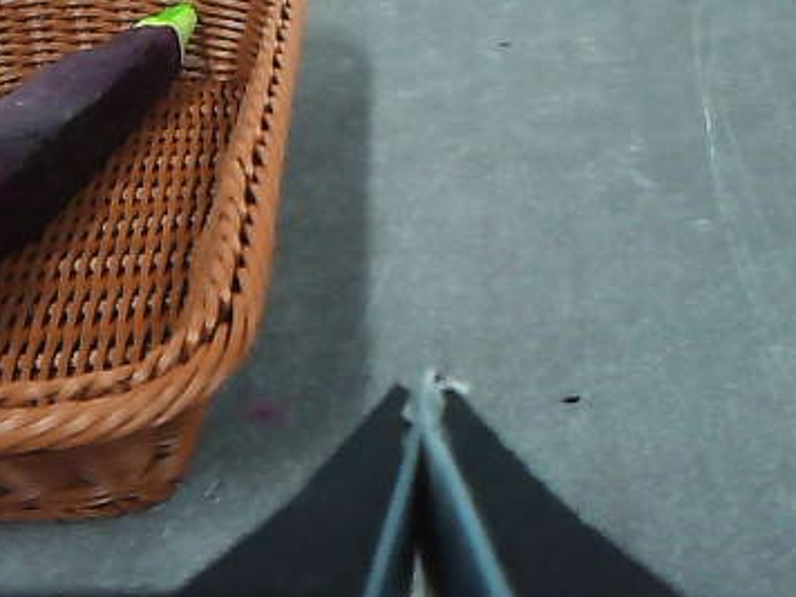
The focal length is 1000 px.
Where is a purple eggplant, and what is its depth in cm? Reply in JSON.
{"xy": [1, 168], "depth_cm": 31.4}
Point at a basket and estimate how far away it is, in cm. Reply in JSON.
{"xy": [54, 410], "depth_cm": 20.9}
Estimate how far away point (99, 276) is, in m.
0.331
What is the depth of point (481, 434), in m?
0.112
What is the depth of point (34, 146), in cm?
33.0
